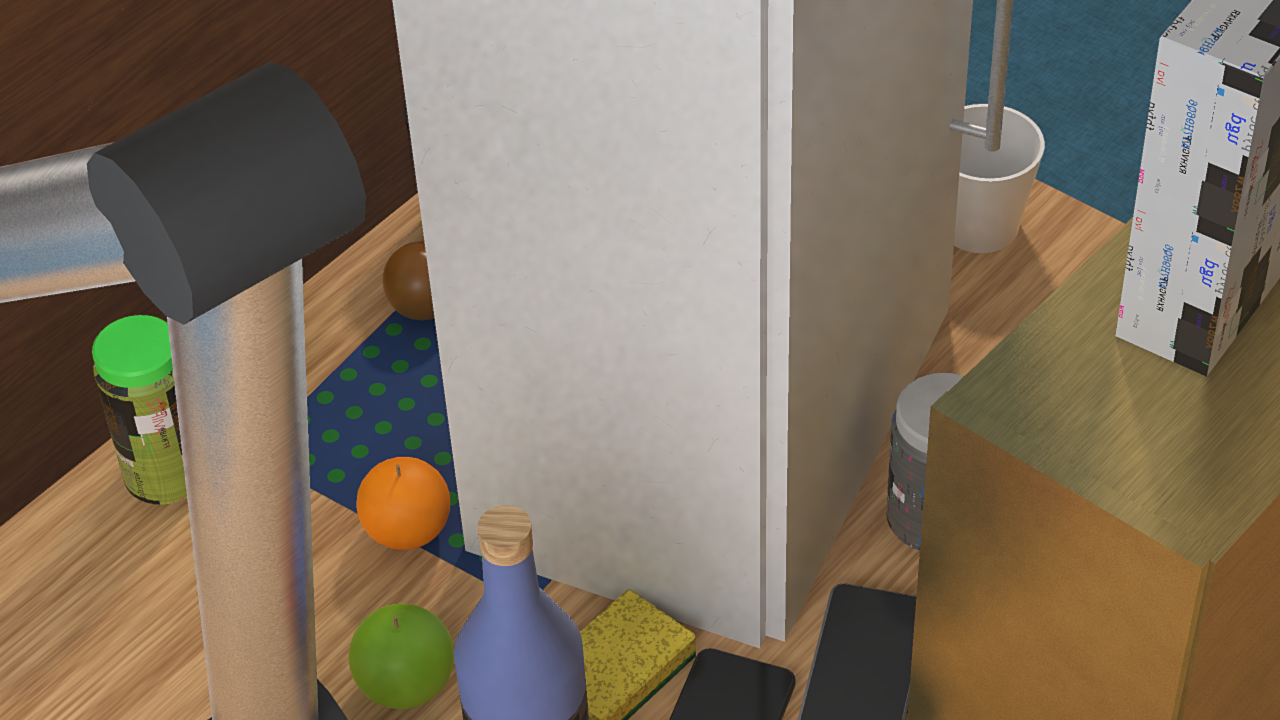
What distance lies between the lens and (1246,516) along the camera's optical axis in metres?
1.390

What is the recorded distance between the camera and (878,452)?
1855mm

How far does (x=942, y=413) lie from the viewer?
1.447 metres

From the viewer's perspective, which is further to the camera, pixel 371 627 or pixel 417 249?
pixel 417 249

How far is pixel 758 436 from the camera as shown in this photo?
158.0cm

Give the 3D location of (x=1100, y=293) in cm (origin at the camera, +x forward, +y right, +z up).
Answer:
(150.7, 27.0, 3.9)

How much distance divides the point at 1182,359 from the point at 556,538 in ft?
1.573

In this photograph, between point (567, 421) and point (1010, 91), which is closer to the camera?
point (567, 421)

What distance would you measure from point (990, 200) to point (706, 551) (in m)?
0.412

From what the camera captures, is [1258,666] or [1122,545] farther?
[1258,666]

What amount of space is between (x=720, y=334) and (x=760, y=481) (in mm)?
127

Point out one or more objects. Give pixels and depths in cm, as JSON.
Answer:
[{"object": "cup", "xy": [1005, 187], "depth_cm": 192.4}, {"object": "jar", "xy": [141, 406], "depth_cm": 176.0}]

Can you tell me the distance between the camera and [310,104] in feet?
3.517

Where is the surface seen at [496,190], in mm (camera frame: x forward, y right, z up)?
(1521, -85, 100)

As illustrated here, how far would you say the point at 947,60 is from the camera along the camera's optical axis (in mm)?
1705

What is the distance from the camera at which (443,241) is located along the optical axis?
5.166 ft

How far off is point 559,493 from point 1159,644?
446 mm

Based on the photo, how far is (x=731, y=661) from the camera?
1.723 metres
